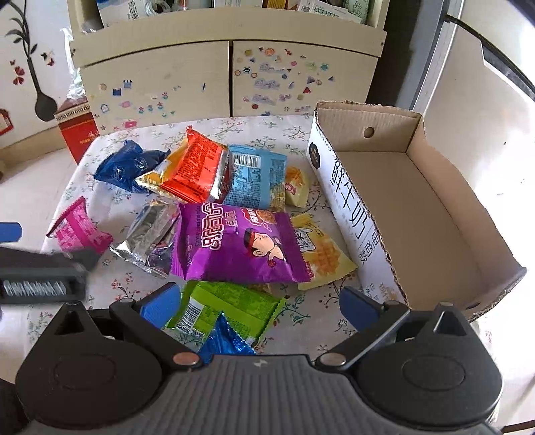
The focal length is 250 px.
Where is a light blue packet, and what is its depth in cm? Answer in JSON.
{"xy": [257, 177], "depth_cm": 26.1}
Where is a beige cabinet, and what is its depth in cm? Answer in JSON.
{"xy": [224, 77], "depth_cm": 35.6}
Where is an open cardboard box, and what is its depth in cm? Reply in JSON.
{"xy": [418, 201], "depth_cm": 30.0}
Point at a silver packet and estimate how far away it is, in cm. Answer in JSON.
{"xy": [150, 238], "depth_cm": 22.0}
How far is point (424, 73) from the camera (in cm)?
32.1
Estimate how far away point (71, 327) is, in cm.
6.4
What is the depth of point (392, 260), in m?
0.25
